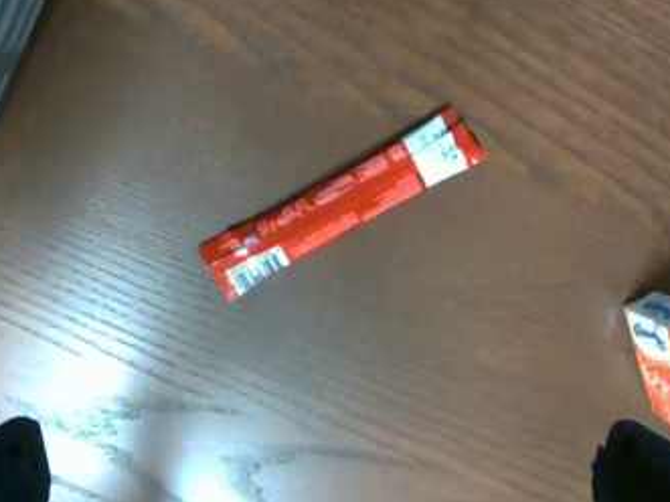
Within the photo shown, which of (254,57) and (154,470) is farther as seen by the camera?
(154,470)

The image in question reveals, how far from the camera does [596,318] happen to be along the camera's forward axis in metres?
0.396

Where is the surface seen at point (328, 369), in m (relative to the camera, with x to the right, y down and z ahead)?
(-0.004, 0.067, 0.380)

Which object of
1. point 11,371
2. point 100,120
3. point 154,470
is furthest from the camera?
point 154,470

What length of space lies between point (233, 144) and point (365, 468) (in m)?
0.206

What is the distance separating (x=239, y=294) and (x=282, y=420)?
8.0 cm

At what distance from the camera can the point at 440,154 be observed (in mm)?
353

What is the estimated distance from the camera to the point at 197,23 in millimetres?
328

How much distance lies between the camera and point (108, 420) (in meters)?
0.370

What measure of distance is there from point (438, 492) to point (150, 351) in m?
0.193

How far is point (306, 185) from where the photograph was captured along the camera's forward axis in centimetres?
35.4

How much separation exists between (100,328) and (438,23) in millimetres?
245

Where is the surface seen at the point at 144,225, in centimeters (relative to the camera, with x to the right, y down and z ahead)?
(-10.2, -1.4, 34.8)

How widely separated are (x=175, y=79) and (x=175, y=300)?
0.388 ft

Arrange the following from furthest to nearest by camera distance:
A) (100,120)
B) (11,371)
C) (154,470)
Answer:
(154,470) > (11,371) > (100,120)

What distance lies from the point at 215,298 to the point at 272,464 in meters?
0.106

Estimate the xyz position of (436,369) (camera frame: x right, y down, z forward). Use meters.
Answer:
(0.059, 0.069, 0.389)

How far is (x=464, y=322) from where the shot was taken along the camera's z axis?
0.385 metres

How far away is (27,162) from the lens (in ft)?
1.091

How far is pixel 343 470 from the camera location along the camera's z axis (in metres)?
0.396

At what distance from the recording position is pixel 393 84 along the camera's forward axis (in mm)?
349

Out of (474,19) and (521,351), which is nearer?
(474,19)

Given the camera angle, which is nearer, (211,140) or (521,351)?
(211,140)
